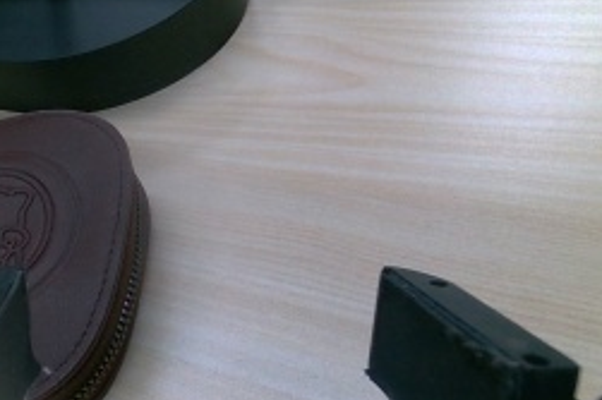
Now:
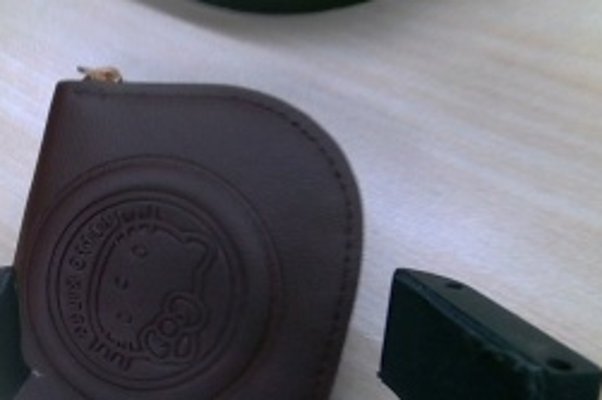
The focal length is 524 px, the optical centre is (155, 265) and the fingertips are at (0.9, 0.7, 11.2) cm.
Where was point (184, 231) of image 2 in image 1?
[12, 189]
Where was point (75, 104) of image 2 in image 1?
out of view
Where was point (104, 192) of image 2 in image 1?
out of view
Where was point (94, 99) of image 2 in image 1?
out of view
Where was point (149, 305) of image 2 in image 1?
out of view
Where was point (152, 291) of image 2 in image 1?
out of view
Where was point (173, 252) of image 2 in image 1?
[5, 203]
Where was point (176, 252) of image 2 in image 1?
[6, 203]
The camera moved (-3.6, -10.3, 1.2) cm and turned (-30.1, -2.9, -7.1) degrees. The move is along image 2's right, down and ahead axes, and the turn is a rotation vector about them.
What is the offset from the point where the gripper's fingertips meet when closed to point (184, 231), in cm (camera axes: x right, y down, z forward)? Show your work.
In image 1: (12, 189)
Lens distortion: small
With the camera's turn undone = (12, 189) rotated by (30.1, 2.9, 7.1) degrees = (40, -168)
Parallax in y = -168 - 231 = -399 px
Pixels from centre = -168 - 265 = -433 px
Depth = (focal length * move down - pixels from centre * move ahead) / parallax = (524 * (-10.3) - (-433) * 1.2) / (-399) = (-5397.2 - (-519.6)) / (-399) = -4877.6 / (-399) = 12.2 cm
Right of the camera = (x - centre x) * depth / focal length = (184 - 155) * 12.2 / 524 = 0.7 cm
Down from the camera = (y - centre y) * depth / focal length = (231 - 265) * 12.2 / 524 = -0.8 cm
From the fingertips = (right, down, depth) - fingertips = (0.7, -0.8, 12.2) - (0.9, 0.7, 11.2) = (-0.2, -1.5, 1.0) cm
Between the fingers? maybe
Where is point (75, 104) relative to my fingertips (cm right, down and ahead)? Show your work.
In image 1: out of view, so can't triangulate
Estimated depth: about 13.1 cm
Right of the camera = (x - centre x) * depth / focal length = (75 - 155) * 13.1 / 524 = -2.0 cm
Down from the camera = (y - centre y) * depth / focal length = (104 - 265) * 13.1 / 524 = -4.0 cm
From the fingertips = (right, down, depth) - fingertips = (-2.0, -4.0, 13.1) - (0.9, 0.7, 11.2) = (-2.9, -4.7, 1.9) cm
Between the fingers? no
